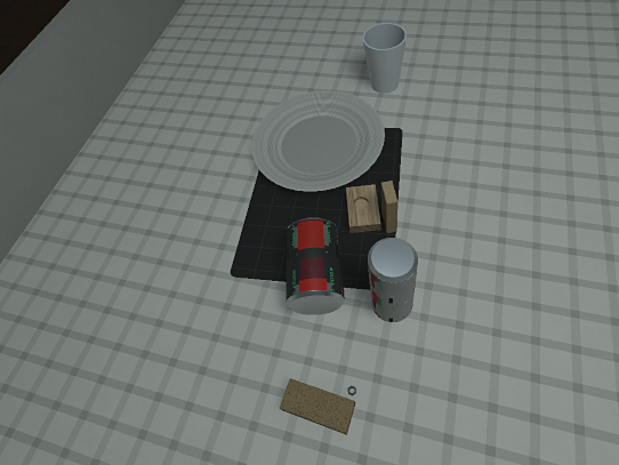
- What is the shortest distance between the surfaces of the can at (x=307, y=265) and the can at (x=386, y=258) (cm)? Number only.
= 3.3
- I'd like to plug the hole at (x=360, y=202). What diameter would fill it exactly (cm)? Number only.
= 2.2
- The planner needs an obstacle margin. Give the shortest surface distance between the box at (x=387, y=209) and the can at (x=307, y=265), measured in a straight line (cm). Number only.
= 6.7
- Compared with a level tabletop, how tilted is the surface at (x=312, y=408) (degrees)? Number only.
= 0
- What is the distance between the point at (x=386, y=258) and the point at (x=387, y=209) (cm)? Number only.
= 12.8
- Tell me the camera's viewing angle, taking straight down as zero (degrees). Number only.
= 31
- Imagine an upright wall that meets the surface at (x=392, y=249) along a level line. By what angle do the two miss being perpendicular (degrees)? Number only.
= 0
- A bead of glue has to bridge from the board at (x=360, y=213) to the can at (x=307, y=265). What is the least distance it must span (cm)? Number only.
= 2.3
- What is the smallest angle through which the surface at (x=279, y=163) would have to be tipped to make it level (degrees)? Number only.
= 19
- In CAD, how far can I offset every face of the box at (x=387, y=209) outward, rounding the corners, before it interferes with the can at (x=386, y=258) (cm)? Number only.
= 7.9
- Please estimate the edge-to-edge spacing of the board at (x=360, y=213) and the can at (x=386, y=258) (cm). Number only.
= 8.6
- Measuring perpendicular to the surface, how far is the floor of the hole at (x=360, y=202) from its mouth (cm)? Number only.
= 0.7
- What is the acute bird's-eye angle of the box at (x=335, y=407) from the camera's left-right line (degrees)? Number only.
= 20
